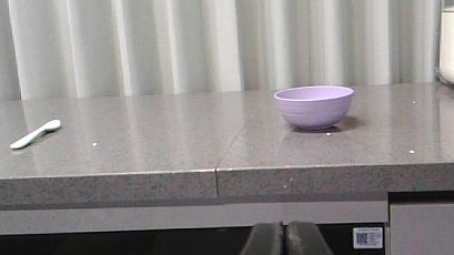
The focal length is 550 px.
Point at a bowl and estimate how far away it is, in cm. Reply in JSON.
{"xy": [310, 106], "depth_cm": 86.3}
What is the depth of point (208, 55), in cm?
138.4
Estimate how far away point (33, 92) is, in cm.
141.2
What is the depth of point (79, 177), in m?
0.744
